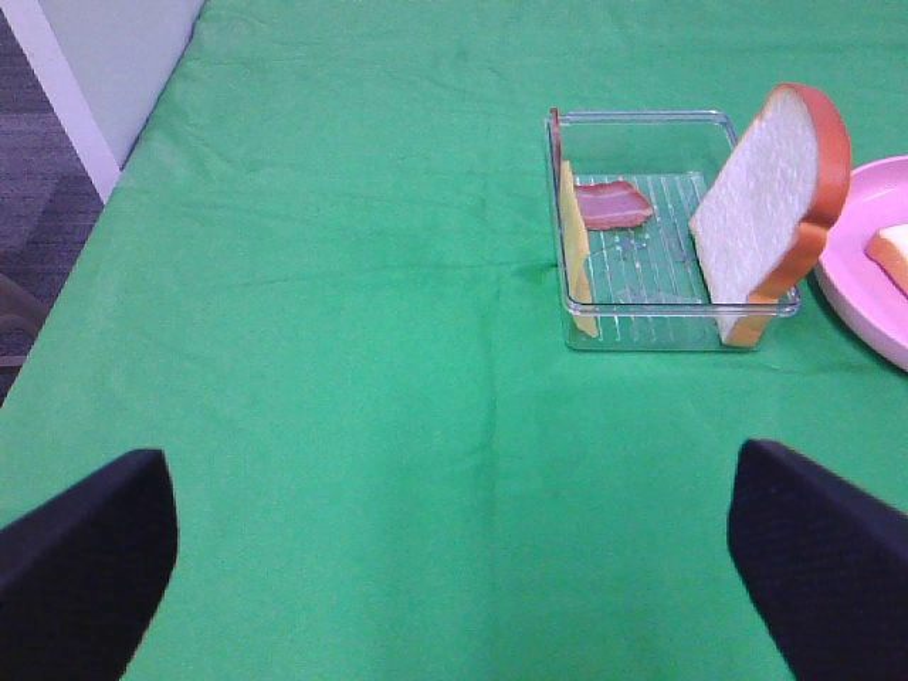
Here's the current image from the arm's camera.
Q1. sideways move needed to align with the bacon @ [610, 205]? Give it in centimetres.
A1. 12.3 cm right.

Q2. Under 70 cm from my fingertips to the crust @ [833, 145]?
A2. Yes.

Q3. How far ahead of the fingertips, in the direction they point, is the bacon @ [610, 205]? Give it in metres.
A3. 0.407 m.

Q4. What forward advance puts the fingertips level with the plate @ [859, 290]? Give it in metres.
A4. 0.326 m.

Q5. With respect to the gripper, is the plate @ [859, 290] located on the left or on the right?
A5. Right.

